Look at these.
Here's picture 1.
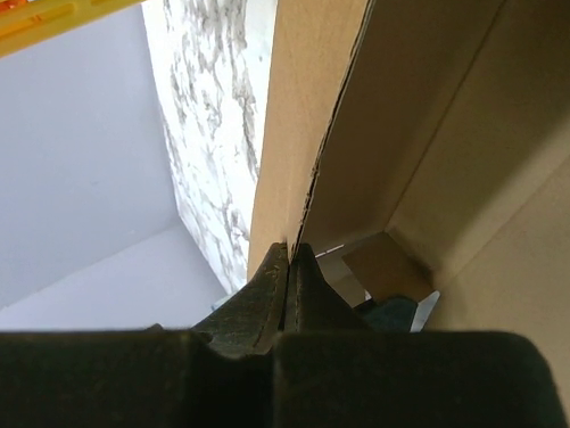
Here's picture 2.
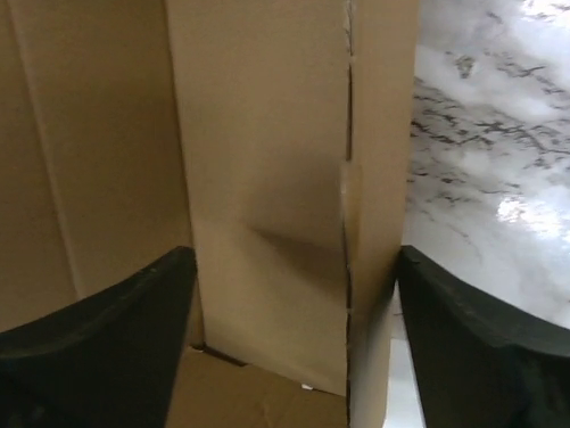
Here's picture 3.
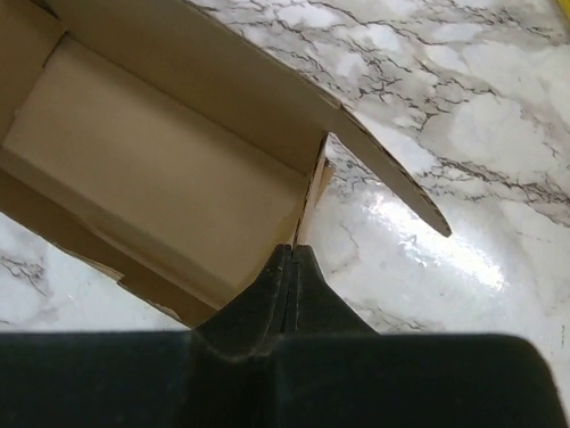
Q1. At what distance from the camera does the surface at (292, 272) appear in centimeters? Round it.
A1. 12 centimetres

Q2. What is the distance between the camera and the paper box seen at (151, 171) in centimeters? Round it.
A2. 26 centimetres

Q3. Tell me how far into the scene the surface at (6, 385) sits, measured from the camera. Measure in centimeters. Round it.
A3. 3 centimetres

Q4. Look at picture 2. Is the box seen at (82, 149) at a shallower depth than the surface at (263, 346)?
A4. yes

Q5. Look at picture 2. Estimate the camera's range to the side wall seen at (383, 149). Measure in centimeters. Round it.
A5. 11 centimetres

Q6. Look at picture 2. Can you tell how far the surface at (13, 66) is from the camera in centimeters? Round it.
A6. 12 centimetres

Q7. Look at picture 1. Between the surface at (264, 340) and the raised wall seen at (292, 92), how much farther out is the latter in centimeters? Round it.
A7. 4 centimetres

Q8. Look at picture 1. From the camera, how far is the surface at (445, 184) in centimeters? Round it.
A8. 21 centimetres

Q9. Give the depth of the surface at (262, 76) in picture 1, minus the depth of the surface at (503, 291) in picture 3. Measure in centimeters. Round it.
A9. 8 centimetres

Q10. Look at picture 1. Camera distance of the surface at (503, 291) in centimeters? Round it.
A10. 21 centimetres

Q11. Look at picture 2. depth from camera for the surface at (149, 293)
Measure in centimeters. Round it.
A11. 11 centimetres

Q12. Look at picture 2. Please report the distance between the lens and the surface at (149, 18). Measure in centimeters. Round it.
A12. 15 centimetres

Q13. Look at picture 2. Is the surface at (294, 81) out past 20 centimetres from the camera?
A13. no

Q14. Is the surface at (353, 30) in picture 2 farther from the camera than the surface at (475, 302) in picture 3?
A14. no

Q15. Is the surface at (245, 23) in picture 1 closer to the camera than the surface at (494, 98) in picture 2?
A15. no

